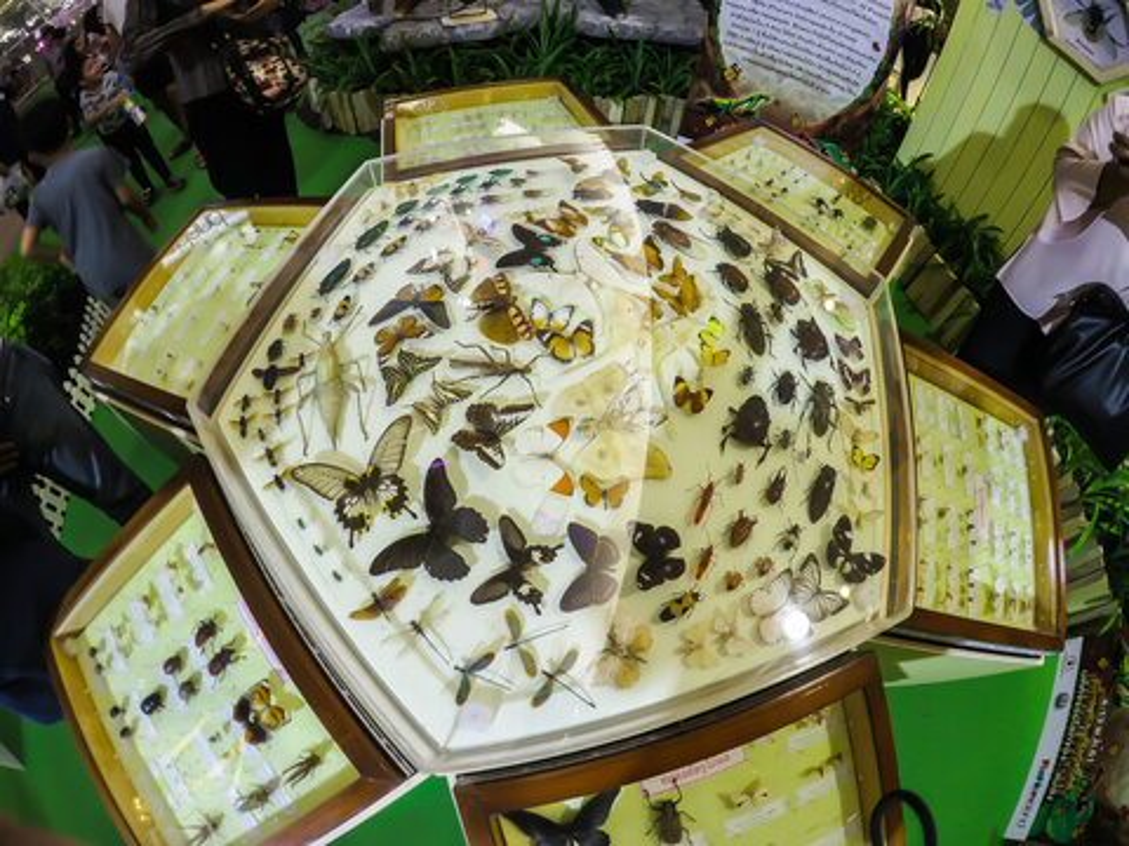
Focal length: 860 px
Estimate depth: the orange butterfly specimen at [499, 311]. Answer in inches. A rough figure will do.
The orange butterfly specimen at [499, 311] sits about 39 in away.
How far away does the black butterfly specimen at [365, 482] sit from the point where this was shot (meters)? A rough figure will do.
Close to 0.94 m.
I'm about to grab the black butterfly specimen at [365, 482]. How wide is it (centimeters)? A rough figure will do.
Close to 12 cm.
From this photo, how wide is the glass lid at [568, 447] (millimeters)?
The glass lid at [568, 447]: about 799 mm.
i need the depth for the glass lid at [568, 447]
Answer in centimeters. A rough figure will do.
That's 93 cm.
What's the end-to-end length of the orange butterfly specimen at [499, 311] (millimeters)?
Looks like 81 mm.
